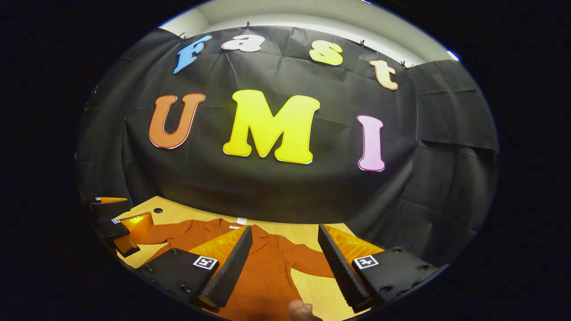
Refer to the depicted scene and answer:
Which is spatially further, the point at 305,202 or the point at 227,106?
the point at 305,202

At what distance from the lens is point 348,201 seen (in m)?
0.644

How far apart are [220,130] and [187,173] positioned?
0.845 ft

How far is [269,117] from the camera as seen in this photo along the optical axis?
53.0 centimetres

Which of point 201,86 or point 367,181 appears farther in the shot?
point 367,181

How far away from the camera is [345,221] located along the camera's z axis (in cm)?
69.1

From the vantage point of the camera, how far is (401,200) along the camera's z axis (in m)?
0.649

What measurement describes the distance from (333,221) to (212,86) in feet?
3.181

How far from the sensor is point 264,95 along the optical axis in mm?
527

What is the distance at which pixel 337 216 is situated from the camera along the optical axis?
0.673m

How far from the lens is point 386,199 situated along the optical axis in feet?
2.197

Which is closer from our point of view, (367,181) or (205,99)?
(205,99)

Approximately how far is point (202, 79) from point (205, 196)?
63.2 centimetres

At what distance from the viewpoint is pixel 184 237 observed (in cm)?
34.6

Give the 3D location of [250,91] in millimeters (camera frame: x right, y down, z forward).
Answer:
(-148, -345, 515)

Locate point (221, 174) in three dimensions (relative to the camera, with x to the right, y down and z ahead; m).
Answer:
(-0.259, 0.050, 0.534)

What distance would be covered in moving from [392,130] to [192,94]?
1.041m

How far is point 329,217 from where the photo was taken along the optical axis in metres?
0.673

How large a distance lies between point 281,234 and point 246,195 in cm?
24.3

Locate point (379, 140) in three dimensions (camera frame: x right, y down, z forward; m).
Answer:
(0.469, -0.137, 0.606)

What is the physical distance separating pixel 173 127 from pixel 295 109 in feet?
1.786
